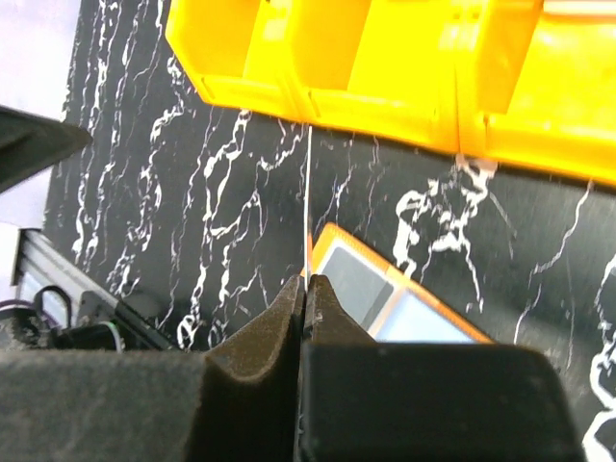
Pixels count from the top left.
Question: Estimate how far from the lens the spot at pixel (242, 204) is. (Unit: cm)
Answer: 38.7

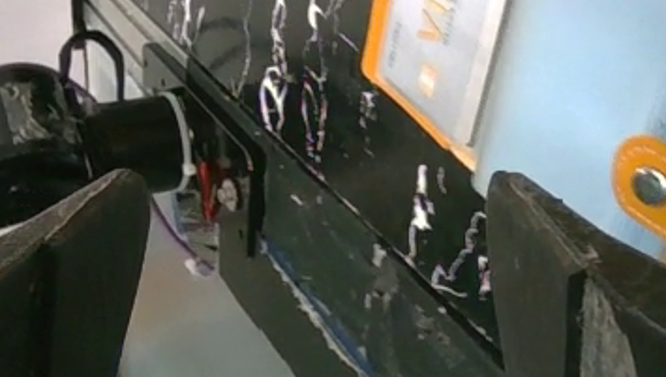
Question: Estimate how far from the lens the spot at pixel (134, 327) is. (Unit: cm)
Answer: 79.2

